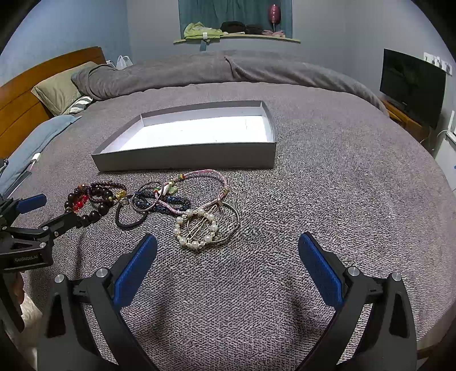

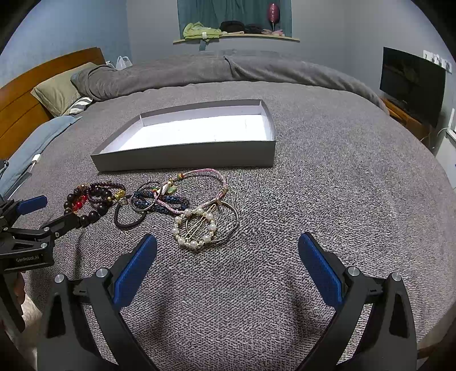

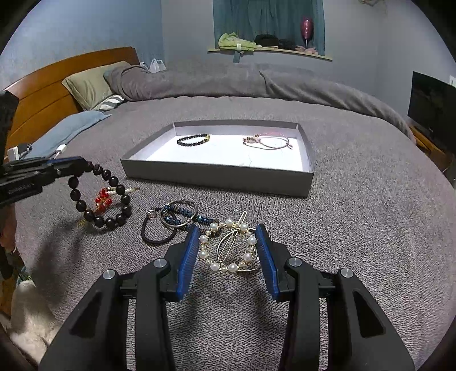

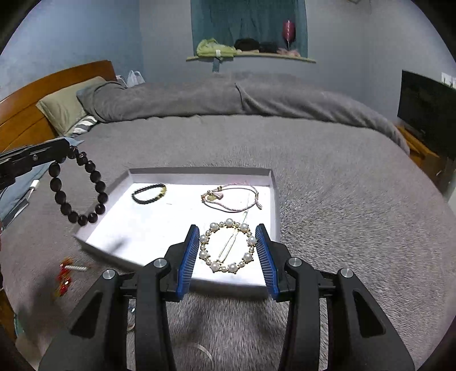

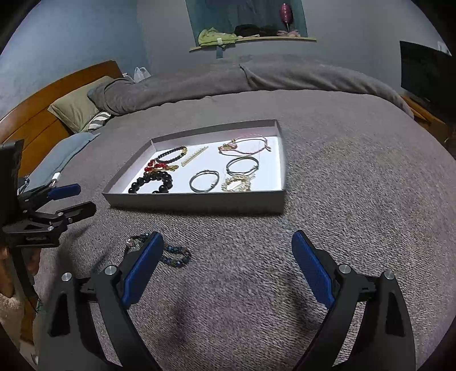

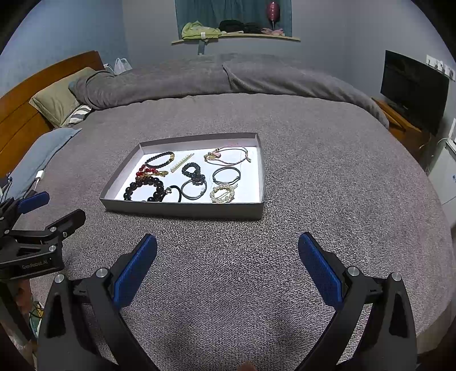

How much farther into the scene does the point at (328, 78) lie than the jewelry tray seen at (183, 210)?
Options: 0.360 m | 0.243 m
0.360 m
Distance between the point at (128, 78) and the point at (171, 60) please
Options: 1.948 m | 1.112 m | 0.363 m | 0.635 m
0.363 m
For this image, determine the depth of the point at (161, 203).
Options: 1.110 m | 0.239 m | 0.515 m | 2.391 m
0.239 m
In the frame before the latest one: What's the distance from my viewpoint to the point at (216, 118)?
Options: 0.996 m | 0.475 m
0.475 m
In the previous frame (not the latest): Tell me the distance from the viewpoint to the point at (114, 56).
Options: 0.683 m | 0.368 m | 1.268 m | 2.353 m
1.268 m
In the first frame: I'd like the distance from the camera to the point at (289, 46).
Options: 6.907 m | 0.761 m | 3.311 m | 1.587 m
1.587 m
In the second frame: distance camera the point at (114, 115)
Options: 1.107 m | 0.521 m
0.521 m
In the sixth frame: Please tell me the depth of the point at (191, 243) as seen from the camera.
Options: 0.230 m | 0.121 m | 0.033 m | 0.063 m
0.230 m
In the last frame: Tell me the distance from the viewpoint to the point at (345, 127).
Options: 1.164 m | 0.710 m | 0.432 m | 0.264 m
0.432 m
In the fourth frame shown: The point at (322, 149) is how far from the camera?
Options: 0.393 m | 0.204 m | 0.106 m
0.393 m
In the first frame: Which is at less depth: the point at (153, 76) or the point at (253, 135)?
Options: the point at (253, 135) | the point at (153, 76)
the point at (253, 135)
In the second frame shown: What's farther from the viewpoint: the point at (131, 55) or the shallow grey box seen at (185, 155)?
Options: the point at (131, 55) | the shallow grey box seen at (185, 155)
the point at (131, 55)
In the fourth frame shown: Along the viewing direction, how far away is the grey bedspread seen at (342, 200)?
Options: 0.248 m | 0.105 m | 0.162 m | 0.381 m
0.248 m
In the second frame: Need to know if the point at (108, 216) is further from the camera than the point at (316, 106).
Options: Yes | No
No
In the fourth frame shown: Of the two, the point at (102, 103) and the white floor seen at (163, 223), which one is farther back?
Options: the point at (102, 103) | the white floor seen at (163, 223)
the point at (102, 103)
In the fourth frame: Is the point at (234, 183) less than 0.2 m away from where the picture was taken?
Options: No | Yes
No
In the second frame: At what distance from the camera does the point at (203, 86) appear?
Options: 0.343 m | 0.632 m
0.632 m
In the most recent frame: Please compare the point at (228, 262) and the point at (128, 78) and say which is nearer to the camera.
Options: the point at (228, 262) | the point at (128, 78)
the point at (228, 262)
